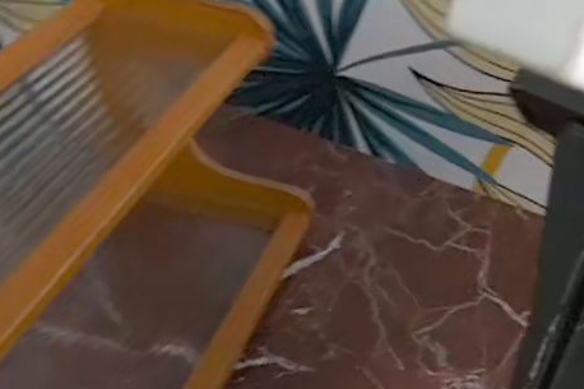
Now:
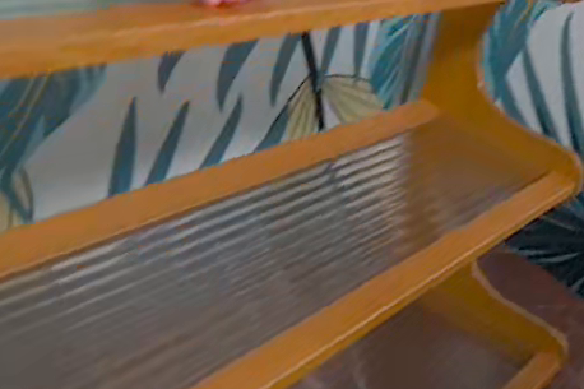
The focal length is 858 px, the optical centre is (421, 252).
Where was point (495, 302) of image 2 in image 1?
[225, 179]
